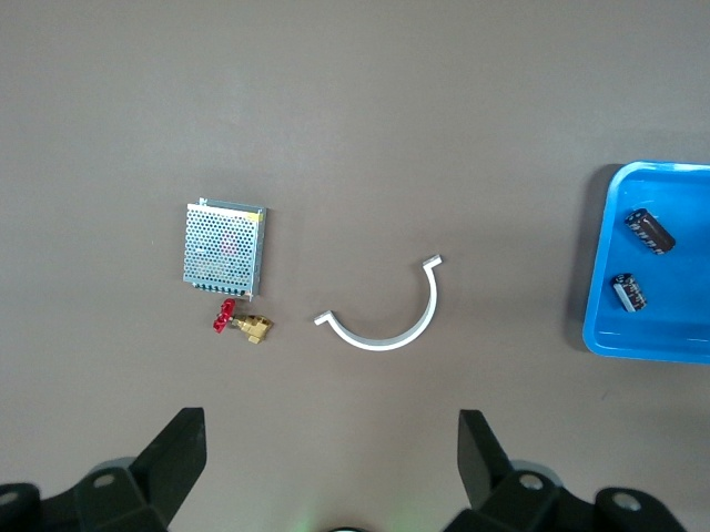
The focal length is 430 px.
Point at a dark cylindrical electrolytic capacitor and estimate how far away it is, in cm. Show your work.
Position in the image: (641, 222)
Edge pixels: (632, 213), (668, 250)
Span in the image = √((668 - 632)² + (250 - 213)²) = 52 px
True span ≈ 6.7 cm
Depth = focal length × true span / span in the image = 430 × 6.7 / 52 = 55.4 cm
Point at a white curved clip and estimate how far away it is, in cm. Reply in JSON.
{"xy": [388, 344], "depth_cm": 61.9}
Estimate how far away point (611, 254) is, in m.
0.589
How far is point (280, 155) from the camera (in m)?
0.592
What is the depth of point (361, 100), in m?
0.571
